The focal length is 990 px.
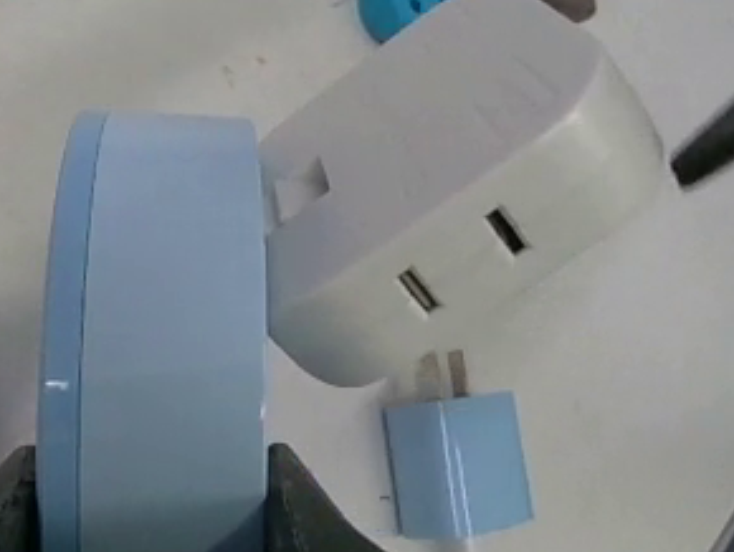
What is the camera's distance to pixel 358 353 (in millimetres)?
129

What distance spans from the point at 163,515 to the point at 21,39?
7.21 inches

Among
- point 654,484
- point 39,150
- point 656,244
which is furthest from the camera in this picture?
point 656,244

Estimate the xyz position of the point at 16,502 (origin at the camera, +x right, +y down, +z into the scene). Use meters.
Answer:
(-0.041, 0.027, 0.111)

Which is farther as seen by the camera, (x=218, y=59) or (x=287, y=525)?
(x=218, y=59)

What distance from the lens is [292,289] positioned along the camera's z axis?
0.414 feet

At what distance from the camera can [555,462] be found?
1.246ft

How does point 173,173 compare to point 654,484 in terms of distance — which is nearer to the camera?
point 173,173

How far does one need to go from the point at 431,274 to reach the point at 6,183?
0.525 feet

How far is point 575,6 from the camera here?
15.91 inches

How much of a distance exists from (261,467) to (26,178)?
6.32 inches

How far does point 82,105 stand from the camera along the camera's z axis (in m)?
0.27

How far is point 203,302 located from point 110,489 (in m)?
0.03

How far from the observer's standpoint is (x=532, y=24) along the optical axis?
12.8cm

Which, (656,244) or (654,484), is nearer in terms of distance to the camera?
(654,484)

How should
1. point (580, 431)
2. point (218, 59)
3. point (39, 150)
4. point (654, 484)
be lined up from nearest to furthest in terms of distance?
point (39, 150)
point (218, 59)
point (580, 431)
point (654, 484)

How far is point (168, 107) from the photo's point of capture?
11.27 inches

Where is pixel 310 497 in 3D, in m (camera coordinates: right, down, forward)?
(-0.007, 0.026, 0.117)

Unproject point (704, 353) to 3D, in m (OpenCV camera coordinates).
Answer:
(0.150, 0.035, 0.469)

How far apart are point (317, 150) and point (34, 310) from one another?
13.5cm

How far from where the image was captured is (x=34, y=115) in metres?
0.26

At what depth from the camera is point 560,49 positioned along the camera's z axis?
12.3 centimetres
